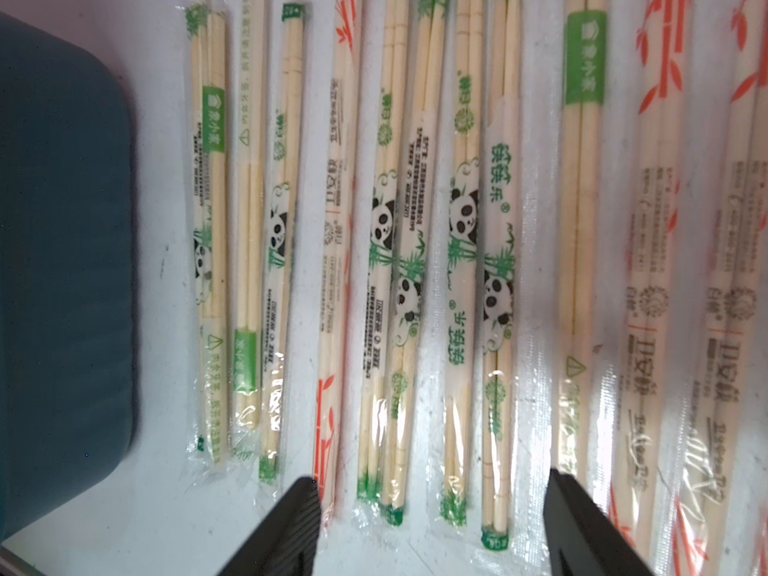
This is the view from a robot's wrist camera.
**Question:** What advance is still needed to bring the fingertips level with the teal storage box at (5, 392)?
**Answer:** 61 mm

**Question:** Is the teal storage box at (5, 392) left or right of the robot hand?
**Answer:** left

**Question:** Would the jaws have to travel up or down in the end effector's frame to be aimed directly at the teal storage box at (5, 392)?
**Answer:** down

